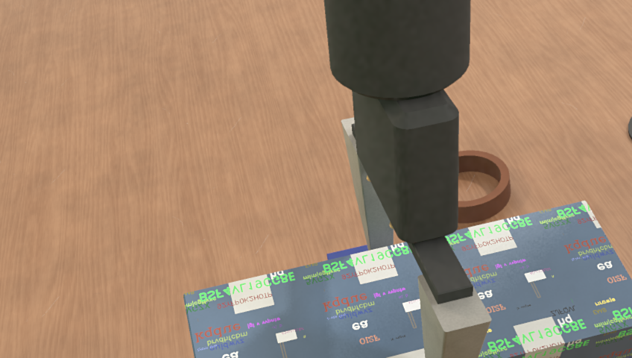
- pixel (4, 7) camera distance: 1601 millimetres
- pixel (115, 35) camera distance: 1422 millimetres
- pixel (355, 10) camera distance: 296 millimetres
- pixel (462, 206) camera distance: 907 millimetres
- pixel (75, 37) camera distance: 1445 millimetres
